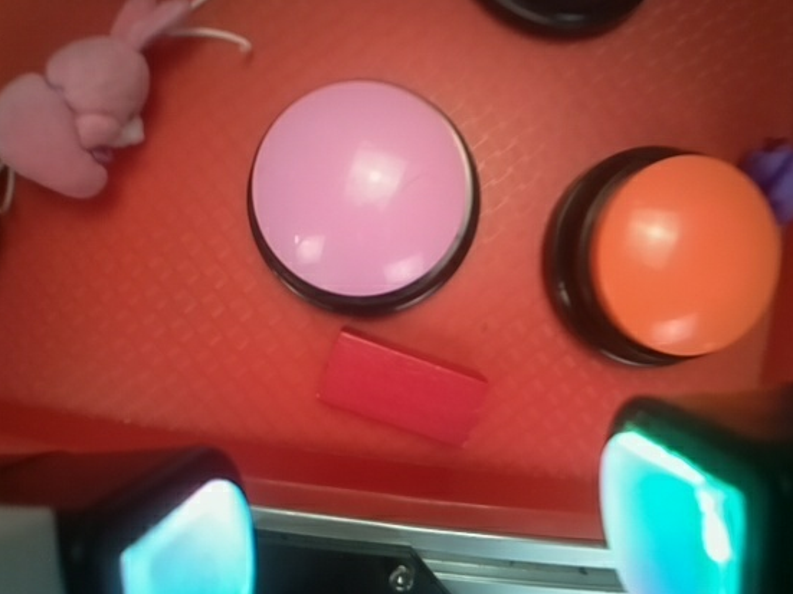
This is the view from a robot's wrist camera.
| the pink button at x=364, y=189 depth from viewpoint | 159 mm |
| the pink button at x=364, y=189_width | 77 mm |
